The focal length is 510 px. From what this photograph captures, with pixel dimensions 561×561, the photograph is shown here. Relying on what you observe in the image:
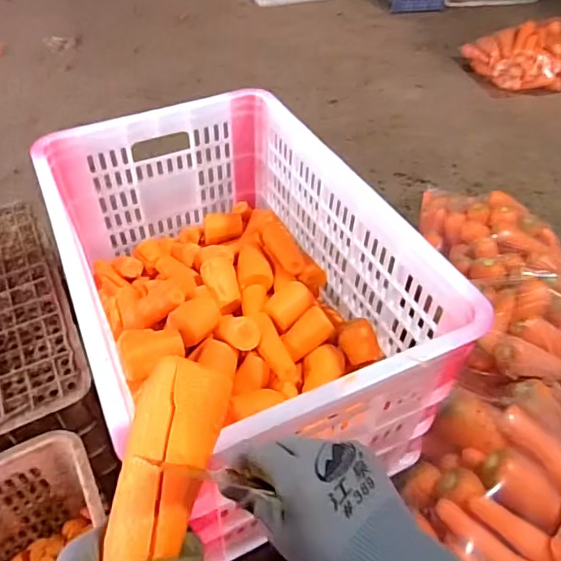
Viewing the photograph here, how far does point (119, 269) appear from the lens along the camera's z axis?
2.609ft

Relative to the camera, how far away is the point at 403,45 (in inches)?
75.15

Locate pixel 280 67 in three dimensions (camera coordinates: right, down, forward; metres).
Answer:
(-0.001, -0.775, 1.792)

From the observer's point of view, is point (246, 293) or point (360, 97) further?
point (360, 97)

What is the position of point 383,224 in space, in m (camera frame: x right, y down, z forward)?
(0.117, -0.065, 0.583)

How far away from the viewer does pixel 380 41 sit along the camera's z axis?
1909mm

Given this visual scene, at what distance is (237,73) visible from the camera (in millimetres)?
1790

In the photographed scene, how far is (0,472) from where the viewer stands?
0.647m

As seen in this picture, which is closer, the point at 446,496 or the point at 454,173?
the point at 446,496

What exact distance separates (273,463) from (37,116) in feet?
5.377

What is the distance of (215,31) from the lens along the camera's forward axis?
6.525 feet

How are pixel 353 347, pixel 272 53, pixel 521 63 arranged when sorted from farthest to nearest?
pixel 272 53
pixel 521 63
pixel 353 347

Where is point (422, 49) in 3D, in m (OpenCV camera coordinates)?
(0.544, -0.887, 1.913)

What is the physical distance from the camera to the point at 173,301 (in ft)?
2.128

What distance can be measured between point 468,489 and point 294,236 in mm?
415

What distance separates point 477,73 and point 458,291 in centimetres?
164.7

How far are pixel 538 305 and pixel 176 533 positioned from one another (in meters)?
0.715

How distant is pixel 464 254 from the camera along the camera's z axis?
3.351ft

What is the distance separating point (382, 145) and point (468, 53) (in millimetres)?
609

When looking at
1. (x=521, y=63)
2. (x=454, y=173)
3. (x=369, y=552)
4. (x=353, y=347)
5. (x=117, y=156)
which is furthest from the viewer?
(x=521, y=63)

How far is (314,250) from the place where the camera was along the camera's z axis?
0.758 meters

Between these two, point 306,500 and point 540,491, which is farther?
point 540,491

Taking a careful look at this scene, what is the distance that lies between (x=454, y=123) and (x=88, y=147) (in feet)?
4.418
